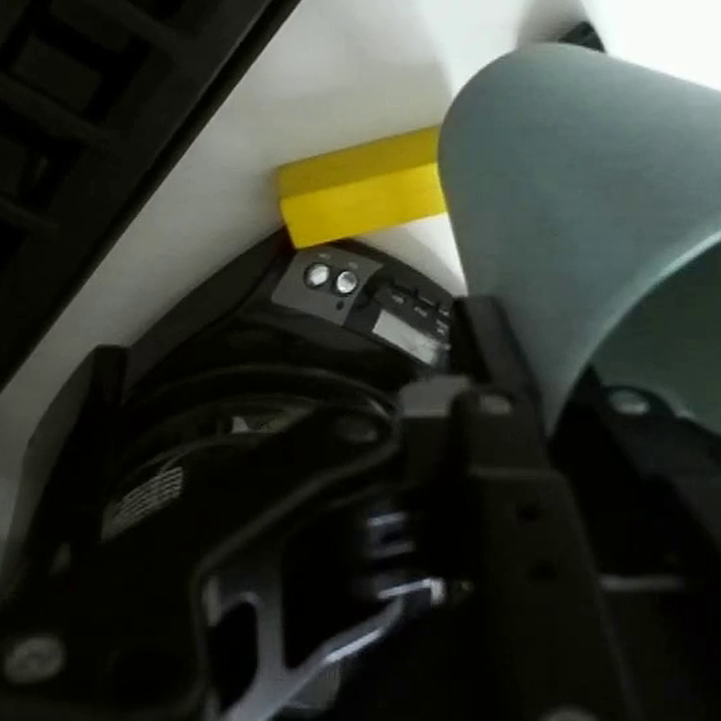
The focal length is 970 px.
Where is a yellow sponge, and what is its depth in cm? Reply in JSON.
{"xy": [362, 188], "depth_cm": 39.9}
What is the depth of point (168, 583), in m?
0.093
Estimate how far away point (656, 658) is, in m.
0.086
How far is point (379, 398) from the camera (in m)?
0.443
